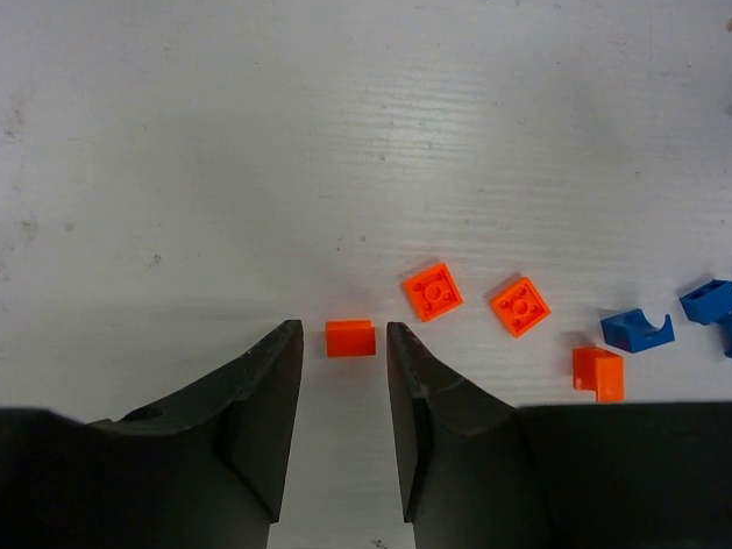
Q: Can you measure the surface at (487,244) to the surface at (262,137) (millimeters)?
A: The actual distance between the surface at (487,244) and the surface at (262,137) is close to 86 millimeters.
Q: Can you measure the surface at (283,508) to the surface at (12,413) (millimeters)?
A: The actual distance between the surface at (283,508) and the surface at (12,413) is close to 150 millimeters.
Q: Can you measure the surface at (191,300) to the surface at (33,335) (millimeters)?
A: The actual distance between the surface at (191,300) and the surface at (33,335) is close to 56 millimeters.
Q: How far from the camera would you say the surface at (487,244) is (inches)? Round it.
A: The z-distance from the camera to the surface at (487,244) is 6 inches.
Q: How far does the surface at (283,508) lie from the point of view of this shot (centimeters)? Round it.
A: The camera sees the surface at (283,508) at a depth of 16 centimeters.
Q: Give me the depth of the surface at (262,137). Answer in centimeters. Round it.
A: The distance from the camera to the surface at (262,137) is 16 centimeters.
